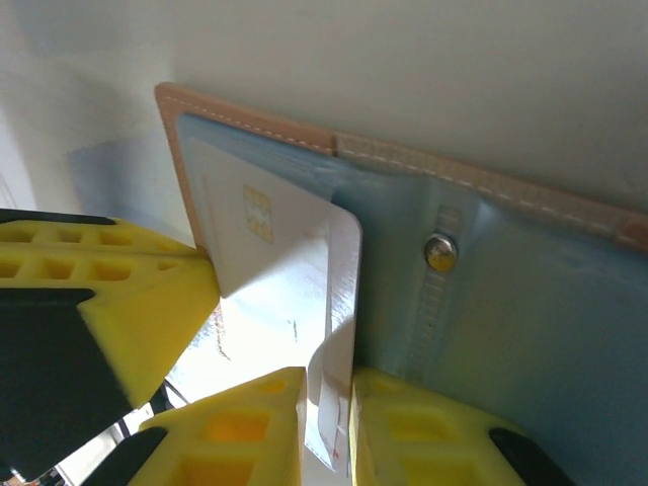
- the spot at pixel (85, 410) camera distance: 100 mm
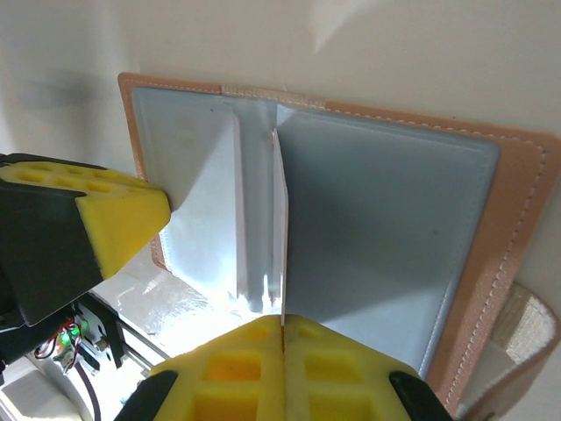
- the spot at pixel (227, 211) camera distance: 137 mm
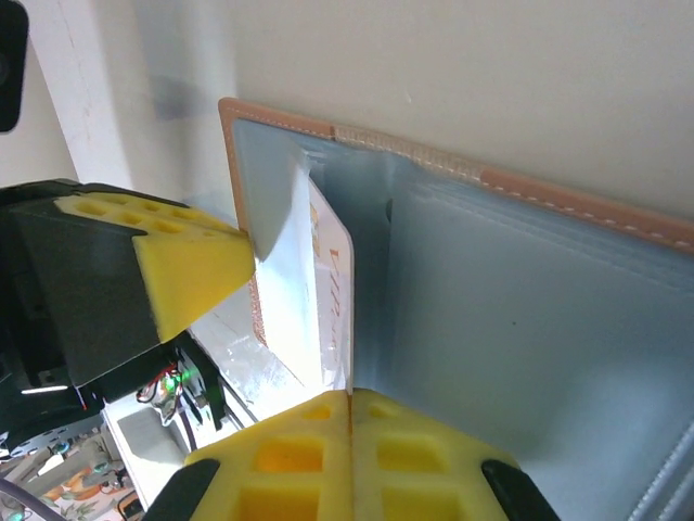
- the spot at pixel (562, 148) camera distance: 67 mm
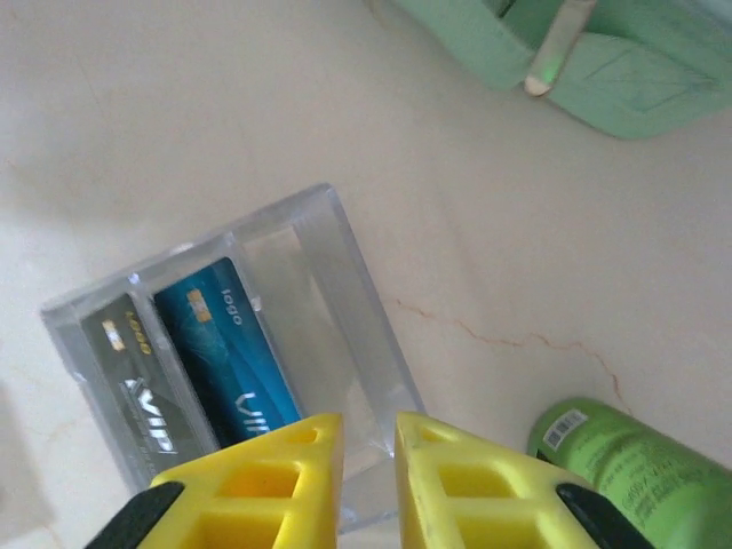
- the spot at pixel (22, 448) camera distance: 184 mm
